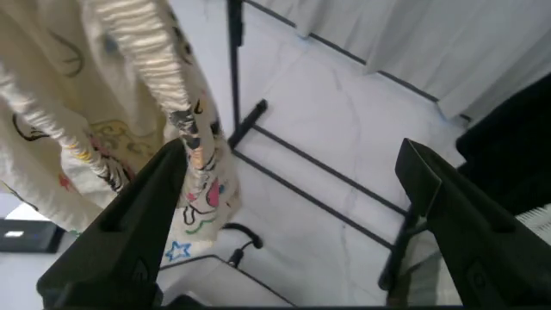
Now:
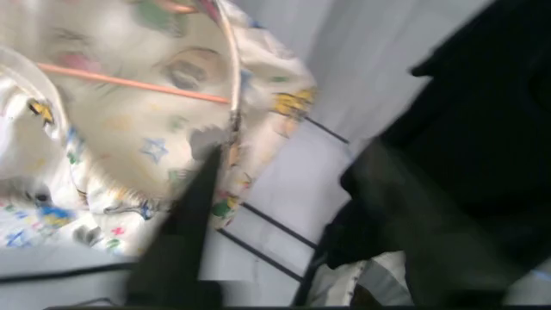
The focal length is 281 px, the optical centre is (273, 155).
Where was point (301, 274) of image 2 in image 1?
[393, 242]
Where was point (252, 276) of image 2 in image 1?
[341, 242]
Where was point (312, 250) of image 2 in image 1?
[403, 217]
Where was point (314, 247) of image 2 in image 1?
[405, 214]
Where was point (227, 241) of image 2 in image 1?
[313, 206]
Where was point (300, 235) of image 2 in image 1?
[390, 202]
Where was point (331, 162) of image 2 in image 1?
[420, 123]
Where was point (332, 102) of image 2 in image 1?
[423, 54]
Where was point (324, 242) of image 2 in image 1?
[416, 210]
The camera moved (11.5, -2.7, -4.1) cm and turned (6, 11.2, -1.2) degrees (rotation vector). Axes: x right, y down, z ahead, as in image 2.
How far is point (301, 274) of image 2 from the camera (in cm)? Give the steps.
Same point in image 1: (393, 242)
Lens distortion: small
With the camera's turn undone = (393, 242) rotated by (-6, -11.2, 1.2) degrees = (333, 271)
Parallax in x = 333 - 301 = 32 px
Pixels from centre = 333 - 273 = 60 px
Depth = (focal length * move right - pixels from centre * move ahead) / parallax = (281 * 11.5 - 60 * (-4.1)) / 32 = (3231.5 - (-246)) / 32 = 3477.5 / 32 = 108.7 cm
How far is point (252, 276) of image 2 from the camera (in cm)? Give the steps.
Same point in image 1: (341, 242)
Lens distortion: small
With the camera's turn undone = (341, 242) rotated by (-6, -11.2, 1.2) degrees = (284, 273)
Parallax in x = 284 - 252 = 32 px
Pixels from centre = 284 - 273 = 11 px
Depth = (focal length * move right - pixels from centre * move ahead) / parallax = (281 * 11.5 - 11 * (-4.1)) / 32 = (3231.5 - (-45.1)) / 32 = 3276.6 / 32 = 102.4 cm
